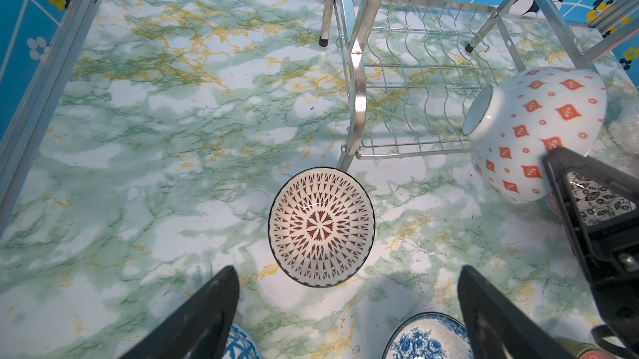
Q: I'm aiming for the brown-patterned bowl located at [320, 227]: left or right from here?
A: left
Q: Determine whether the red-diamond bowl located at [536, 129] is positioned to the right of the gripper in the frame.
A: yep
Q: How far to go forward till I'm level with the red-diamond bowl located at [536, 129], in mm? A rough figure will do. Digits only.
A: 94
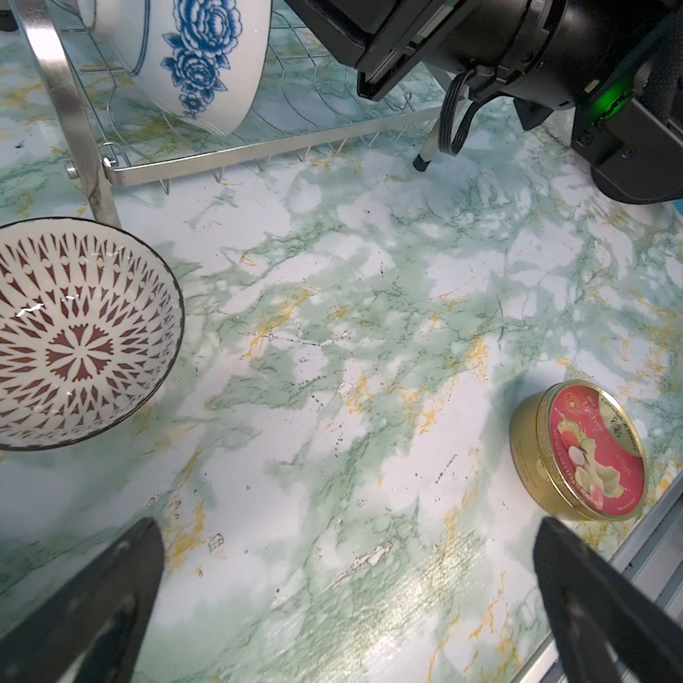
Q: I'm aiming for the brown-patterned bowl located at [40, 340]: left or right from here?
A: left
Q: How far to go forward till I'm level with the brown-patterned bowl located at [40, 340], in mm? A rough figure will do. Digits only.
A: 129
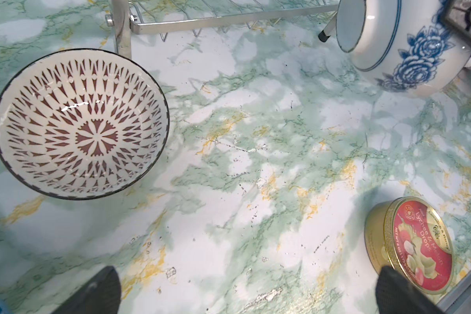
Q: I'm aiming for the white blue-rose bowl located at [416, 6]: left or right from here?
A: right
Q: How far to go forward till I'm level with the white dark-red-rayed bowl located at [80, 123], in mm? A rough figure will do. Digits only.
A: 151
